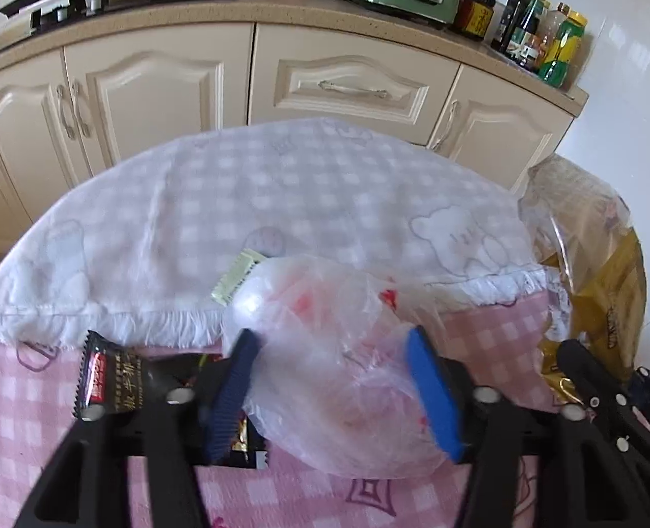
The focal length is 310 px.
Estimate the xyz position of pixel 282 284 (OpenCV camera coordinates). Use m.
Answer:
(-0.017, 0.008, 0.122)

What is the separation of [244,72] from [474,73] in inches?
18.26

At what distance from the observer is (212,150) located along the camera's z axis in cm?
23.6

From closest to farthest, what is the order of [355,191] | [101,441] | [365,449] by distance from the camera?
[101,441] → [365,449] → [355,191]

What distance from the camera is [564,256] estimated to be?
0.089 m

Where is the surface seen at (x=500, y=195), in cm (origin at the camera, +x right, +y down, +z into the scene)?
(17.7, -6.8, 27.6)

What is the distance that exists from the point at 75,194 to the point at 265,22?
17.28 inches

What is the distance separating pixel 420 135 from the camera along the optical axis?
64.5 cm

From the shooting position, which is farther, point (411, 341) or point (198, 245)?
point (198, 245)

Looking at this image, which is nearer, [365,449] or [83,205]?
[365,449]

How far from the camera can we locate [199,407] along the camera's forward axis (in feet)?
0.231

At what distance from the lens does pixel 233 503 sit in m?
0.102

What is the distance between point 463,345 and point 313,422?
0.351ft

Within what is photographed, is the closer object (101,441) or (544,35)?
(101,441)

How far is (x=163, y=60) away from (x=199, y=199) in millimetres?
458

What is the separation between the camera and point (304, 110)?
0.575 metres

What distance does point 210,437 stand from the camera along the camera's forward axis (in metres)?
0.064

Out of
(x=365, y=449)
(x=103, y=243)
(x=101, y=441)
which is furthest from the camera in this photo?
(x=103, y=243)

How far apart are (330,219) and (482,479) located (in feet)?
0.600

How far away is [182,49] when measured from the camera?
426 millimetres

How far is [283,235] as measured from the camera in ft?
0.638

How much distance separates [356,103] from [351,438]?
1.994 ft

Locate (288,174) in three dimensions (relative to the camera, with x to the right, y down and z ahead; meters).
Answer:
(-0.028, -0.068, 0.231)
